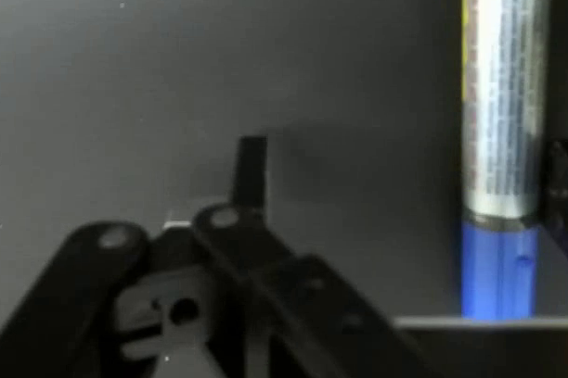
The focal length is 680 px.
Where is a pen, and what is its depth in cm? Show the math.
Location: (508, 25)
Edges: (463, 61), (547, 62)
Span in pixels = √((547 - 463)² + (62 - 61)²) = 84 px
Actual span ≈ 1.8 cm
Distance from the camera = focal length × actual span / span in pixels = 680 × 1.8 / 84 = 14.6 cm
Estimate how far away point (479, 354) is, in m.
0.090
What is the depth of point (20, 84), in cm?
17.8
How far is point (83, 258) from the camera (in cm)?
10.8
